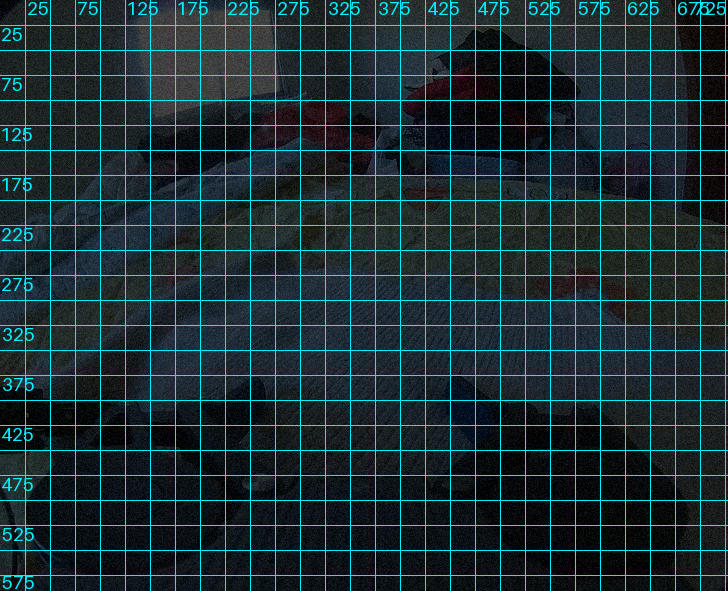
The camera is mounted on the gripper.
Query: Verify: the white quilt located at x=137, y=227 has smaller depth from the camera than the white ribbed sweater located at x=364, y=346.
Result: nope
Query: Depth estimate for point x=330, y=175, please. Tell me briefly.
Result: Depth: 28.9 inches.
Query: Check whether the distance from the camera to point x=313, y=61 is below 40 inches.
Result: nope
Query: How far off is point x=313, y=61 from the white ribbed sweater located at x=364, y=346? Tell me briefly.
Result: 115.5 inches
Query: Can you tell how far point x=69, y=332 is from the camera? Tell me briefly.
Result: Roughly 11.7 inches.
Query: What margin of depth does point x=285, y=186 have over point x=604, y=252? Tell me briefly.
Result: About 13.4 inches further away.
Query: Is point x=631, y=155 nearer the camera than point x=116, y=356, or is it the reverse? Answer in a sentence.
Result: It looks like point x=116, y=356 is nearer.
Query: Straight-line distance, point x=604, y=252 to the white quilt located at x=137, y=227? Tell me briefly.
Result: Somewhere around 25.8 inches.
